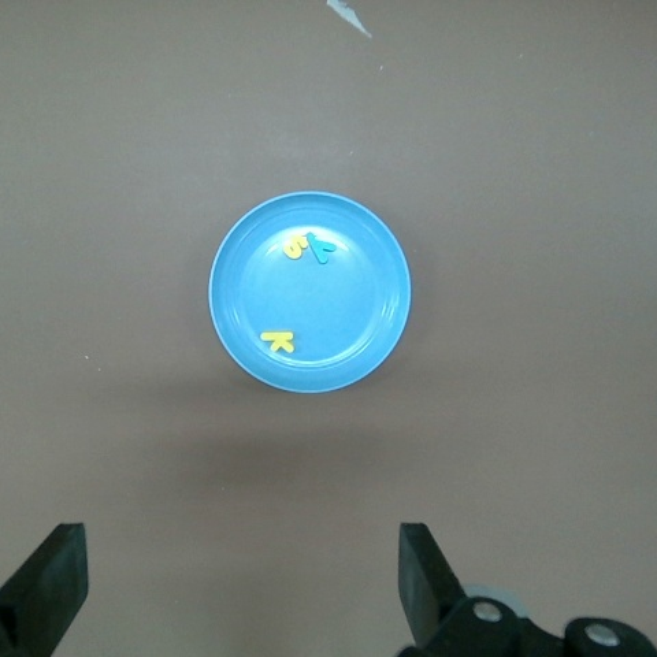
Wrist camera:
Distance from the claw tips to the blue plate at (x=377, y=294) is estimated at 40.1 centimeters.
